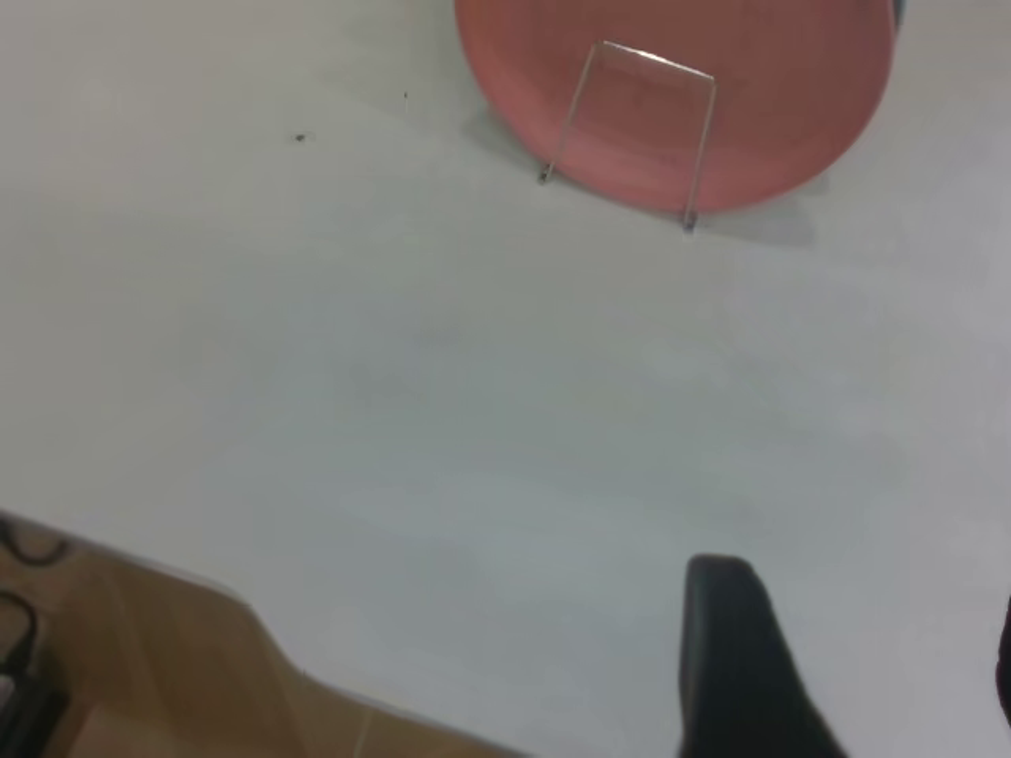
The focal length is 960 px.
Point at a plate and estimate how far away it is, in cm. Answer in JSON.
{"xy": [774, 79], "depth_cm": 48.6}
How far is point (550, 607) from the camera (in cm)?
42.7
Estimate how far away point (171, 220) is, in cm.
50.5
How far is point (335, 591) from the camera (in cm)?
42.4
